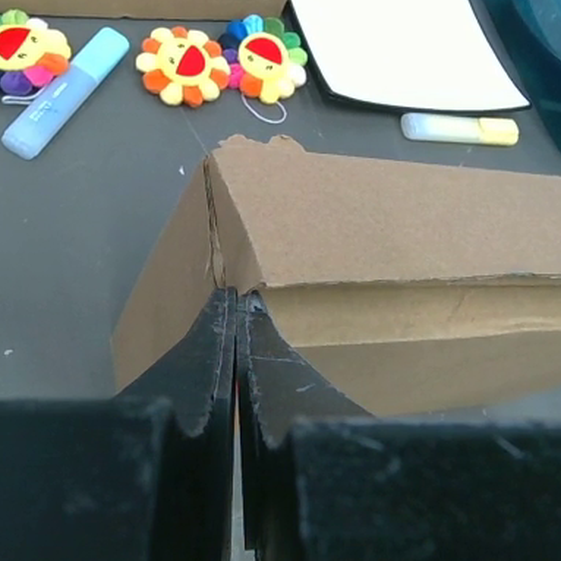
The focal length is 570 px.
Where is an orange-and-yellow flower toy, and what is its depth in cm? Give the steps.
Position in the image: (182, 62)
Edge pixels: (136, 66), (227, 66)
Size in pixels = 227 - 136 = 91 px
Physical size: about 6.7 cm
Depth = focal length * physical size / size in pixels = 570 * 6.7 / 91 = 42.0 cm
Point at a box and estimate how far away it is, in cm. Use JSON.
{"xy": [390, 281], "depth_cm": 14.6}
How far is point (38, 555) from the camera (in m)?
0.03
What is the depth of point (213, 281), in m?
0.16
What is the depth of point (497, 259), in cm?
16.7
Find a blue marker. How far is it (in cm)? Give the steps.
Position in the image: (68, 91)
Edge pixels: (53, 80), (80, 105)
Size in pixels = sqrt((80 - 53)^2 + (105 - 80)^2) = 37 px
Physical size: about 2.3 cm
Depth = focal length * physical size / size in pixels = 570 * 2.3 / 37 = 35.4 cm
